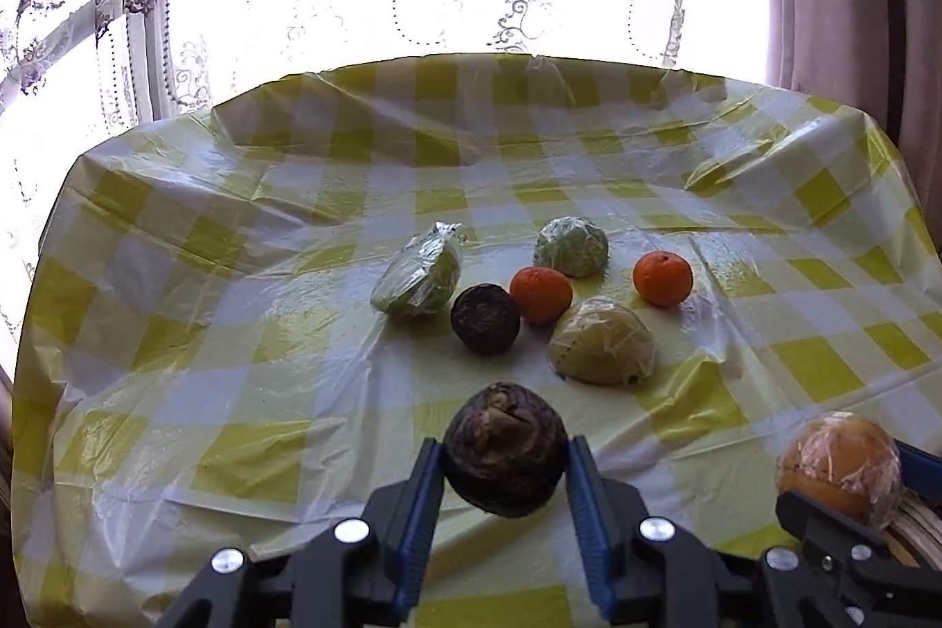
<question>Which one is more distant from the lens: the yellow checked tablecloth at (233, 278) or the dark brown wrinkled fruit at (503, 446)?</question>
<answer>yellow checked tablecloth</answer>
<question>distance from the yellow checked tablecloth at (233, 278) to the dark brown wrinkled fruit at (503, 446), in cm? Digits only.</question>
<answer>32.7</answer>
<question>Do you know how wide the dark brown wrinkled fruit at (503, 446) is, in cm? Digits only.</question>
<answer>3.5</answer>
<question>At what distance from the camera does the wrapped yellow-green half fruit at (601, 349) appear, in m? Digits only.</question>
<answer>0.215</answer>
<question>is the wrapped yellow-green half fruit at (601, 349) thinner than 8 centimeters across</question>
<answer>Yes</answer>
